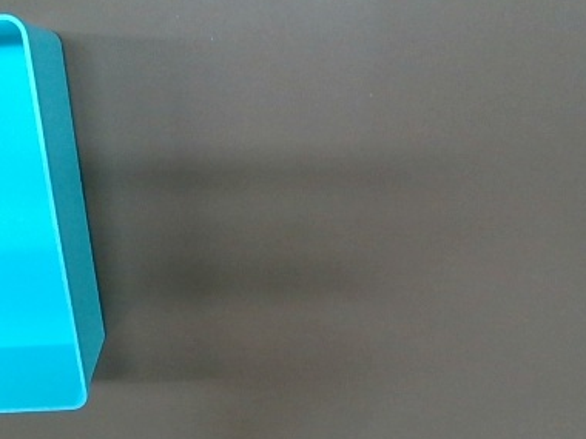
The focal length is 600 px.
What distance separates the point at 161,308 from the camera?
58.7 centimetres

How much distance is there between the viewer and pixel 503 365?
627 mm

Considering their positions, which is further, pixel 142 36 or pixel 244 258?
pixel 244 258

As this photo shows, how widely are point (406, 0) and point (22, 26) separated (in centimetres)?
30.6

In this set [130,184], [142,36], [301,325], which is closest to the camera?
[142,36]

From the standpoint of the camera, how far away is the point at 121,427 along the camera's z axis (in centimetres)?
62.7

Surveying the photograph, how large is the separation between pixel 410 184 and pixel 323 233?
0.307 ft

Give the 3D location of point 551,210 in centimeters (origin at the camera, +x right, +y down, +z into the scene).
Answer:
(24.4, -0.9, 57.7)

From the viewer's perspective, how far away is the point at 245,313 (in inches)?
23.35

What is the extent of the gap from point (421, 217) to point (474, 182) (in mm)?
58

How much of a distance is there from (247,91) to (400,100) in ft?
0.444

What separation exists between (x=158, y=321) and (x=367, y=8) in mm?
353

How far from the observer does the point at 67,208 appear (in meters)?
0.484

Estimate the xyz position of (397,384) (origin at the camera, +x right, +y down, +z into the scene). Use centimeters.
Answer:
(10.8, 17.3, 62.7)

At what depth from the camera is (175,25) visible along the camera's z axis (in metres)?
0.507

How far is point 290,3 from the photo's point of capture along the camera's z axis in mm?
507

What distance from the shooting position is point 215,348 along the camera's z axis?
0.604 m

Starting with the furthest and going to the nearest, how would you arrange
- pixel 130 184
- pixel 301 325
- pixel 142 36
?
pixel 301 325, pixel 130 184, pixel 142 36

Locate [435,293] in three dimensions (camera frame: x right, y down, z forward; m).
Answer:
(0.140, 0.073, 0.597)

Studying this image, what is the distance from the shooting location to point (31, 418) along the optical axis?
0.618 m

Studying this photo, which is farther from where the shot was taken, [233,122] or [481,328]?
[481,328]

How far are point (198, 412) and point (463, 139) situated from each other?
38.4 centimetres

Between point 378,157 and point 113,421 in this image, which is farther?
point 113,421
